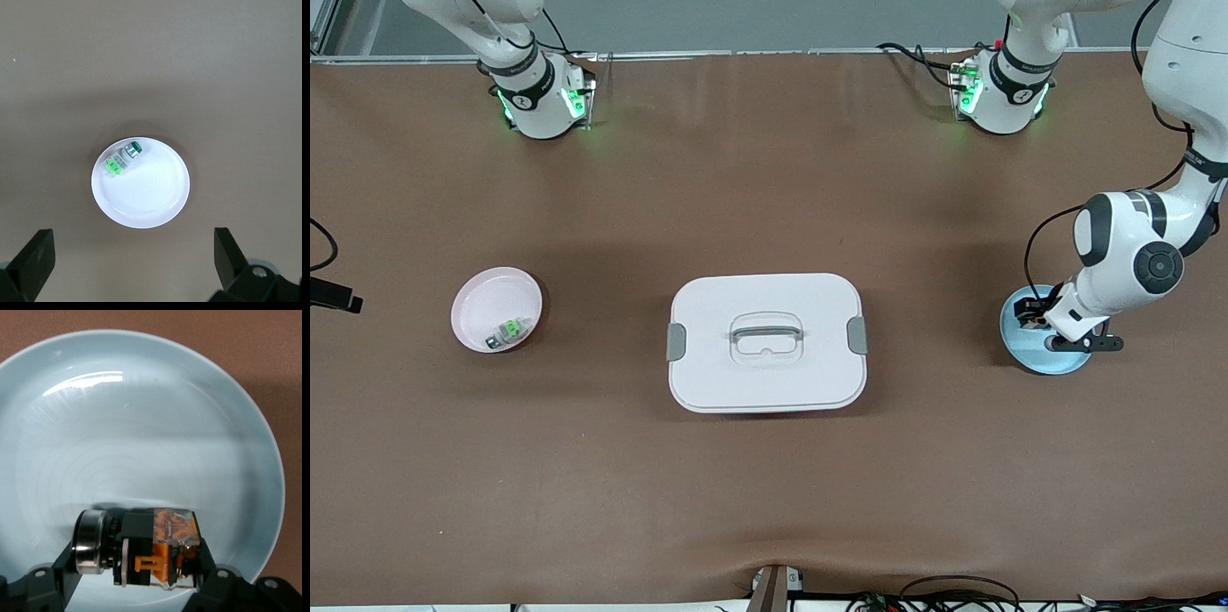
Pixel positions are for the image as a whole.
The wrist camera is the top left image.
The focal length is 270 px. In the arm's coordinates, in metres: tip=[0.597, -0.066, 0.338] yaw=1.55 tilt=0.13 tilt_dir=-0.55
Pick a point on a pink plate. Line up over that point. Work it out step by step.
Pink plate: pixel (150, 200)
Where the gripper would land: (156, 124)
Error right in the picture ≈ -0.012 m
Error up in the picture ≈ -0.149 m
Picture right, in the arm's axes = (cos(yaw), sin(yaw)) = (cos(1.55), sin(1.55)) = (0.021, 1.000)
Picture up, in the arm's axes = (-sin(yaw), cos(yaw)) = (-1.000, 0.021)
Move = error right × picture right + error up × picture up = -0.012 × (0.021, 1.000) + (-0.149) × (-1.000, 0.021) = (0.149, -0.015) m
Goal = tip + move = (0.597, -0.066) + (0.149, -0.015) = (0.746, -0.081) m
Length of the move = √(0.149² + (-0.015)²) = 0.150 m
Already lined up (within 0.02 m)? 0.150 ≥ 0.02, so no
